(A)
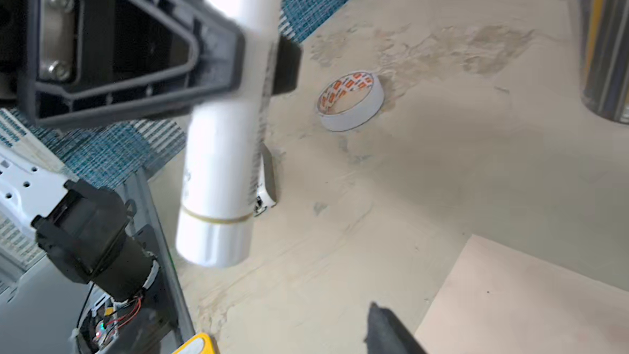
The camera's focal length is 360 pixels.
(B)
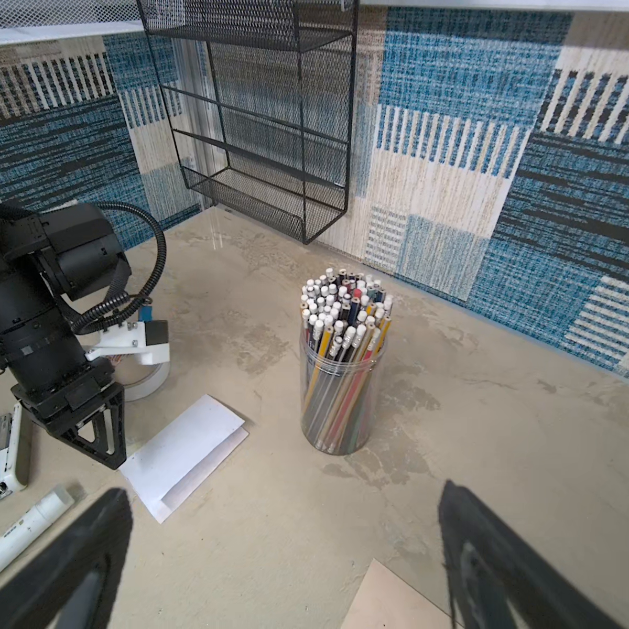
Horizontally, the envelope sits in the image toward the left.
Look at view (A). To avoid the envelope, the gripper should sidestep left.
